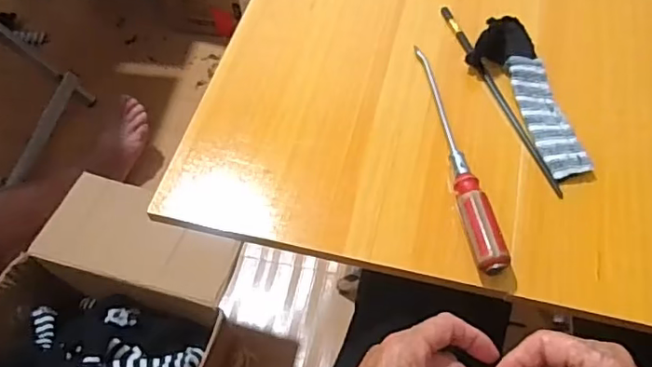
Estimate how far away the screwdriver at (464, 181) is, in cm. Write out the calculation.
Opposite edges: (416, 46), (497, 274)
True size across the view ≈ 20.6 cm
Size in pixels = √((497 − 416)² + (274 − 46)²) = 242 px
Focal length ≈ 560 px
Distance from the camera = focal length × true size ÷ size in pixels = 560 × 20.6 ÷ 242 = 47.7 cm
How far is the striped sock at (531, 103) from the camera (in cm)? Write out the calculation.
Opposite edges: (484, 30), (591, 172)
True size across the view ≈ 16.0 cm
Size in pixels = √((591 − 484)² + (172 − 30)²) = 178 px
Distance from the camera = focal length × true size ÷ size in pixels = 560 × 16.0 ÷ 178 = 50.3 cm
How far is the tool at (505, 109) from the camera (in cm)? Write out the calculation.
Opposite edges: (442, 7), (562, 197)
True size across the view ≈ 20.8 cm
Size in pixels = √((562 − 442)² + (197 − 7)²) = 225 px
Distance from the camera = focal length × true size ÷ size in pixels = 560 × 20.8 ÷ 225 = 51.8 cm
